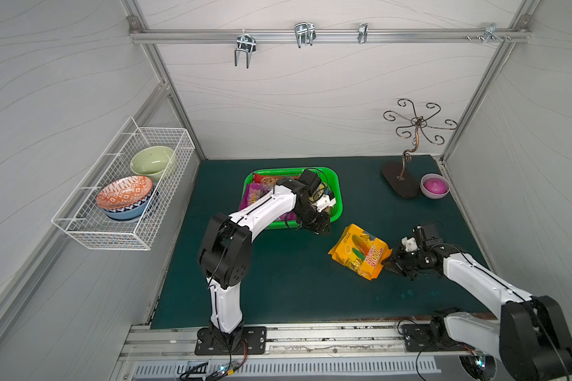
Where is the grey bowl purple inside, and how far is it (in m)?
(433, 186), 1.049 m
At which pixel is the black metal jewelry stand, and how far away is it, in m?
(406, 131), 0.861 m
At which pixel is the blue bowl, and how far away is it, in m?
(133, 210), 0.581 m
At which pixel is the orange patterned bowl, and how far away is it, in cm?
(123, 191), 64.8 cm
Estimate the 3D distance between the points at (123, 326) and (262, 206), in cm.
58.7
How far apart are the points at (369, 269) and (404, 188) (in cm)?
42.9
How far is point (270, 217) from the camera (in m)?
0.59
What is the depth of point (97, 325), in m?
0.65
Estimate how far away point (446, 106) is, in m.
1.07
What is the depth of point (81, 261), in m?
0.62
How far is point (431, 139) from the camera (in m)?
0.84
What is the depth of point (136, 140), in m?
0.76
